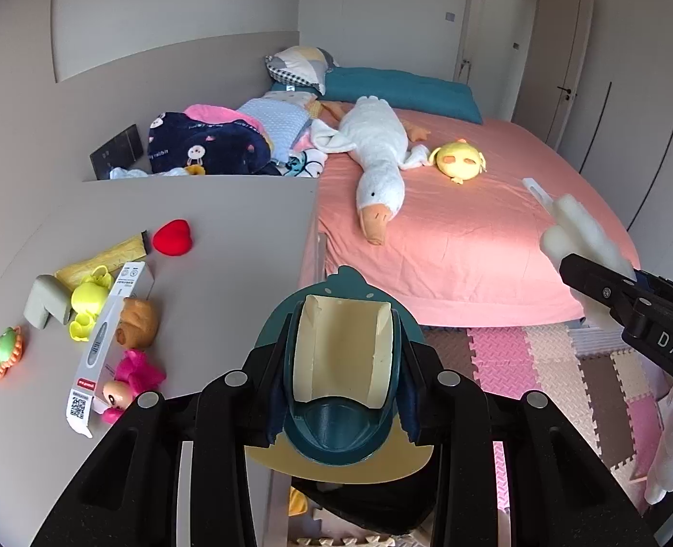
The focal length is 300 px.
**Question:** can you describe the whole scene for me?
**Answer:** it's a bedroom with a pink bed that has a big white goose plush and a small yellow plush on it. a grey tabletop on the left holds some small toys and a long white box, and colourful foam mats cover part of the floor. black gripper arms in the foreground are around a teal and cream object.

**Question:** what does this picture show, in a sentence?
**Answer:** a bedroom seen from a robot or gripper camera, with black gripper arms around a teal and cream object in front of a toy-strewn tabletop and a pink bed.

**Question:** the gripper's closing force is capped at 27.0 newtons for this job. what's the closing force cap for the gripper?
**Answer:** it's capped at 27.0 newtons.

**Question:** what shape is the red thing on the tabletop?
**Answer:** a rounded heart shape

**Question:** What's the camera-distance offset of the goose plush @ <377, 167> beyond the pink doll @ <129, 383>? Round it.
**Answer:** 69cm

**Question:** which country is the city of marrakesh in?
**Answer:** marrakesh is in morocco.

